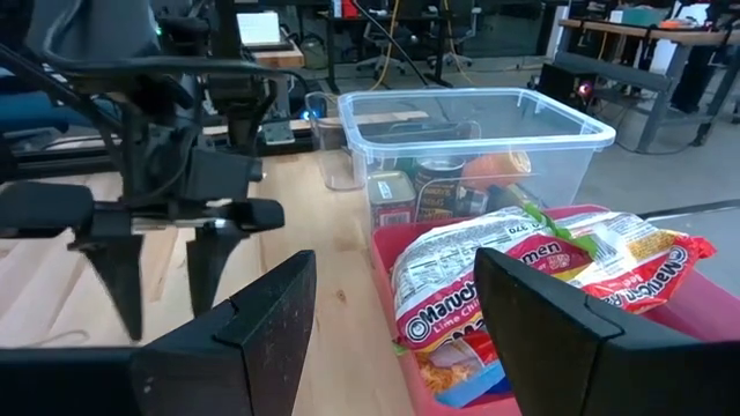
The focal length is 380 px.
The estimated distance from the surface at (545,39) to the surface at (495,356) is 534.0 centimetres.
The distance between the lens and the surface at (491,173) is 35.2 centimetres.
From the viewpoint of this photo, the surface at (522,43) is 469.8 centimetres away.
The real-world distance between the surface at (229,331) and the surface at (663,166) is approximately 331.0 centimetres.
Relative to the camera, the surface at (229,331) sits at a depth of 6.2 centimetres.
distance from the surface at (149,162) to the surface at (491,173) is roughly 27.9 centimetres
